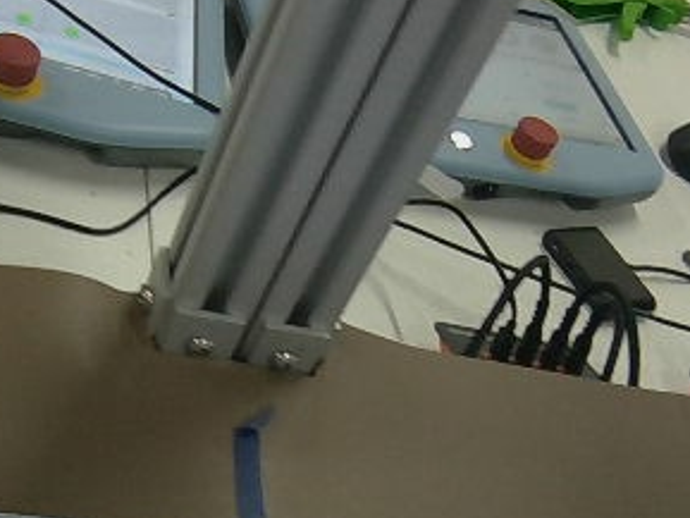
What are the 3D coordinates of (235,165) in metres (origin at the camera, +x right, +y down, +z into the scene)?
(-0.034, -0.029, 0.347)

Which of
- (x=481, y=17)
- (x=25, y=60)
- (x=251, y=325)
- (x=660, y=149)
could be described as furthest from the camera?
(x=660, y=149)

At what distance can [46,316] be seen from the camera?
1.278 ft

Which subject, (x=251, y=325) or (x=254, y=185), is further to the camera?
(x=251, y=325)

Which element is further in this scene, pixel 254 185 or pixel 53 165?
pixel 53 165

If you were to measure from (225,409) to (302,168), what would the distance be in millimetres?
96

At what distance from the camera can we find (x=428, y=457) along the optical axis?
419mm

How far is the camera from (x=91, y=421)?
365 millimetres

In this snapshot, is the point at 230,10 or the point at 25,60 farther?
the point at 230,10

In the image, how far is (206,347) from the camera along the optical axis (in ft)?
1.293

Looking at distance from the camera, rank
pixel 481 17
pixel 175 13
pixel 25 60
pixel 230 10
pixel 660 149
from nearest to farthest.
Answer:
pixel 481 17 < pixel 25 60 < pixel 175 13 < pixel 230 10 < pixel 660 149

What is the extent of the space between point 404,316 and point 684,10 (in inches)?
23.99

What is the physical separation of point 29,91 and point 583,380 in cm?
32.6

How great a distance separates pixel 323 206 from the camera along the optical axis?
14.26 inches

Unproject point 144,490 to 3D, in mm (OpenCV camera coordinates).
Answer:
(-65, 75, 354)

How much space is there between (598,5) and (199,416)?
2.531 feet

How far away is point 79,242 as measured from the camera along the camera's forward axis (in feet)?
1.914

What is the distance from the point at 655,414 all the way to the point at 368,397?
5.68 inches

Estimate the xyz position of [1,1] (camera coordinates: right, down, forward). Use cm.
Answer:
(-20.1, -15.1, 65.4)

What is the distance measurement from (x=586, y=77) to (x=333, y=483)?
1.890 feet

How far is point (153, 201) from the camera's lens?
630 mm

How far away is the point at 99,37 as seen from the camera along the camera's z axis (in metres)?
0.667

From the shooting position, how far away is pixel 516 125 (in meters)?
0.794
